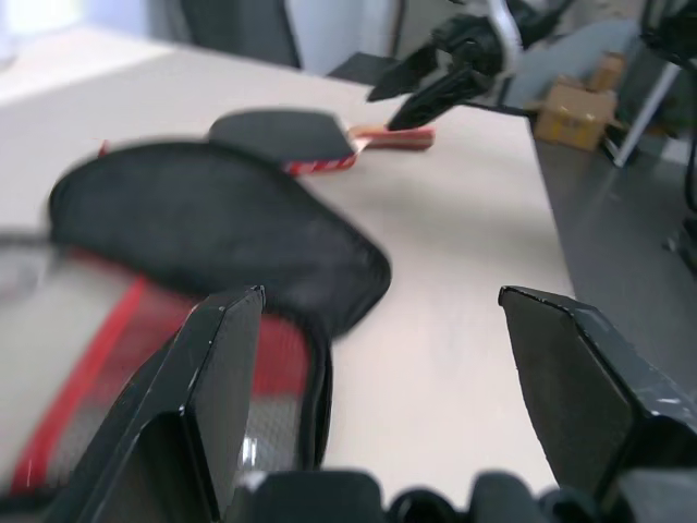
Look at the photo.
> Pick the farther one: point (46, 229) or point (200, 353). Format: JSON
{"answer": "point (46, 229)"}
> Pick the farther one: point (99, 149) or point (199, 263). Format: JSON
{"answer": "point (99, 149)"}
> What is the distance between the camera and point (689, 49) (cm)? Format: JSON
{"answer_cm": 30.1}
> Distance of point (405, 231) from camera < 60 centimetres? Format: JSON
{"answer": true}
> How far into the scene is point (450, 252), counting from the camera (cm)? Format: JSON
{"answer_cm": 35.1}
